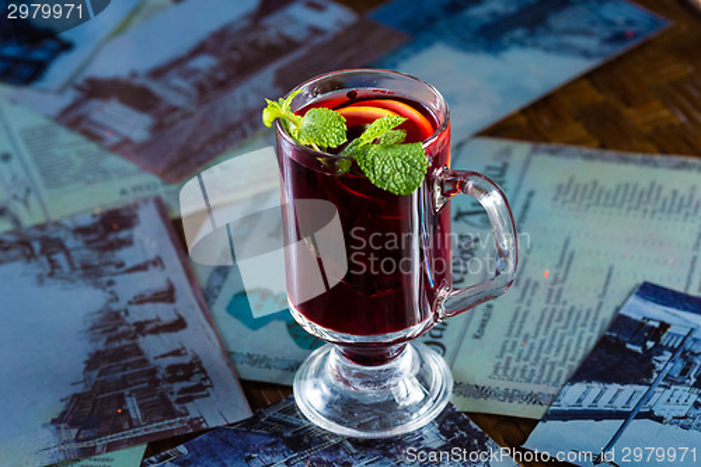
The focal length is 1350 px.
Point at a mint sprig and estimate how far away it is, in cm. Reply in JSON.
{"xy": [362, 149], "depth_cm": 55.9}
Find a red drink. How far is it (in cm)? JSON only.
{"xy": [373, 225], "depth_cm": 57.5}
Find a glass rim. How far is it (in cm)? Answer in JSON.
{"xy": [369, 72], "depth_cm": 61.5}
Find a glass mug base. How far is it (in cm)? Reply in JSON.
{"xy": [373, 391], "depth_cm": 64.2}
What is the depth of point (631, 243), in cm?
71.9
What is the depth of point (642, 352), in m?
0.655
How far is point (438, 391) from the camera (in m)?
0.641
